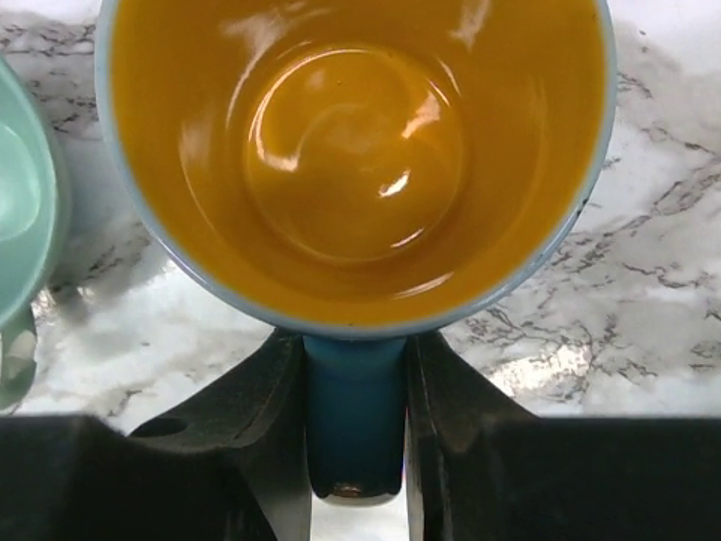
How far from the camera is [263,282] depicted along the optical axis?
11.3 cm

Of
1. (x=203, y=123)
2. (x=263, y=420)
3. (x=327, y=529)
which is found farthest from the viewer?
(x=327, y=529)

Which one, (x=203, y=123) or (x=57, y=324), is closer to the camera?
(x=203, y=123)

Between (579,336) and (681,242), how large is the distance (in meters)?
0.052

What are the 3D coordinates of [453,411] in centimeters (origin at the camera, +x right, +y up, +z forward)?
(1.3, -1.9, 8.1)

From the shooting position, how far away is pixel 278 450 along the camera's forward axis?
0.097m

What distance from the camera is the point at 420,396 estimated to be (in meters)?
0.097

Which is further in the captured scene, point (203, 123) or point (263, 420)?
point (203, 123)

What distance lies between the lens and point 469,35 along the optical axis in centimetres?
12.8

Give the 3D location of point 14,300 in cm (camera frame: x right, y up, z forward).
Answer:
(-9.3, -0.8, 16.2)

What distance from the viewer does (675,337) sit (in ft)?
0.708

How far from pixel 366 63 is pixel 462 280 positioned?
6.9 centimetres

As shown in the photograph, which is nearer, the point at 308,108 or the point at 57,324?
the point at 308,108

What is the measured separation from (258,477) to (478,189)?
0.274ft

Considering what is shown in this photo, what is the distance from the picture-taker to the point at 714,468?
3.2 centimetres

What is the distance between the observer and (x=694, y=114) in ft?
0.676

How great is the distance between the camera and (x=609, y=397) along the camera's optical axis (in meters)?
0.219

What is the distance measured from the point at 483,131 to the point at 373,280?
4.4 centimetres

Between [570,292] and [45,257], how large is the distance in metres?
0.170

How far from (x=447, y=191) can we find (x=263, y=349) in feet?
0.206

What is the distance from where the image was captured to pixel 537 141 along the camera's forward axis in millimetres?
117

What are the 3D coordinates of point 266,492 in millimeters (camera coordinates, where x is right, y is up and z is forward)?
(-14, -33, 89)

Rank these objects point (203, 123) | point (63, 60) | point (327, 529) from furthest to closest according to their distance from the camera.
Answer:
point (327, 529)
point (63, 60)
point (203, 123)
